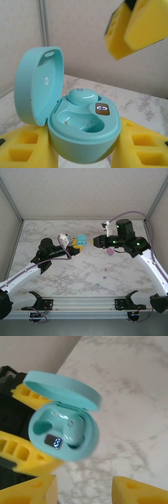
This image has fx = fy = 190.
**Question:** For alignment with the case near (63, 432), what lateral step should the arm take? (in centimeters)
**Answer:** 1.6 centimeters left.

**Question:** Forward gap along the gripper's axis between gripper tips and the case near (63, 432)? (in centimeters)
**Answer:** 4.9 centimeters.

